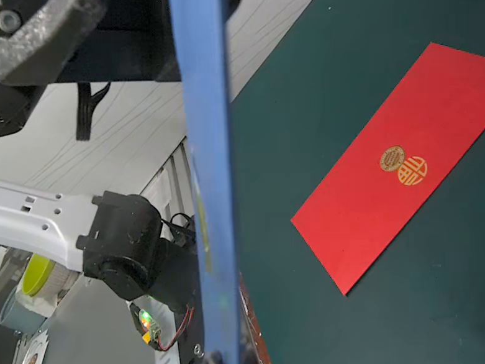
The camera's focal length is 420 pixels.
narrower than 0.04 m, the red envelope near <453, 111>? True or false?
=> false
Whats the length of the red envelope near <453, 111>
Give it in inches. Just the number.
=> 7.0
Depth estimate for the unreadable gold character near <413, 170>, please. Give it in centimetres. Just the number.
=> 29.1
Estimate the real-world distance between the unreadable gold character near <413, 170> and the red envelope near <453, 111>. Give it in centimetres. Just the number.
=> 4.8
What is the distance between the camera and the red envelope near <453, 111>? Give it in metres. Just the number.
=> 0.293
